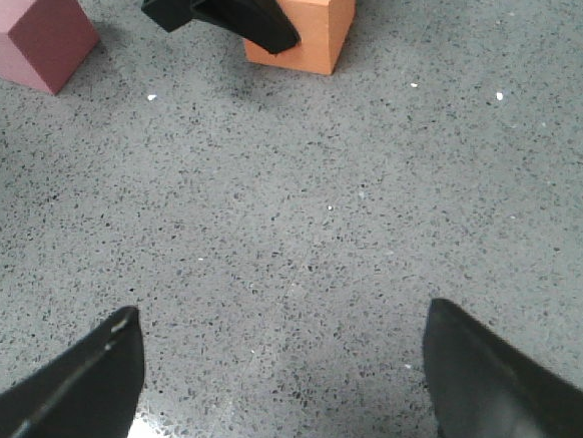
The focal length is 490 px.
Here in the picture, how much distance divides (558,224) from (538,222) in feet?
0.033

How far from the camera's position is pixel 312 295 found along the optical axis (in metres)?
0.272

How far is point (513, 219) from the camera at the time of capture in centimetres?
28.0

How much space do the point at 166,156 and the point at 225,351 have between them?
13.5 cm

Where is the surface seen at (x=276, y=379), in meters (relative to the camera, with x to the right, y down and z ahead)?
(-0.007, 0.082, 0.254)

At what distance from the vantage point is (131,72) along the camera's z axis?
36.0 cm

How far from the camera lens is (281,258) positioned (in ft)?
0.929

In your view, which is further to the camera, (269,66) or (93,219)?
(269,66)

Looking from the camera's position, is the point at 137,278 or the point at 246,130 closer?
the point at 137,278

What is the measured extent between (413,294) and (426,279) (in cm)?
1.1

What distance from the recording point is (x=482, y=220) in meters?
0.281

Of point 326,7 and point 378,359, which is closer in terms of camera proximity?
point 378,359

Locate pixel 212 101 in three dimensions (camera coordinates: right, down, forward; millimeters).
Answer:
(-55, -82, 340)

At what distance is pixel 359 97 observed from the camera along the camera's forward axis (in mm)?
329

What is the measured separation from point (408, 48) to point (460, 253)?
154 millimetres

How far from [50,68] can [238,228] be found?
0.184m

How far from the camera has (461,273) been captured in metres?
0.269

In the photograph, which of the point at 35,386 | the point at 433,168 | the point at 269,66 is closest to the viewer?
the point at 35,386

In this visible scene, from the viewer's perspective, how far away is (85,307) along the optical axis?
28.3 centimetres

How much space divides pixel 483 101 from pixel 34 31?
0.296 meters

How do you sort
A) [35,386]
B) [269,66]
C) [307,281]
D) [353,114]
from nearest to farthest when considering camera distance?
[35,386] < [307,281] < [353,114] < [269,66]

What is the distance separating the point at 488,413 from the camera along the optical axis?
0.285ft

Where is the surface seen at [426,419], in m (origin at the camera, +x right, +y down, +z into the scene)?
(0.064, 0.095, 0.240)
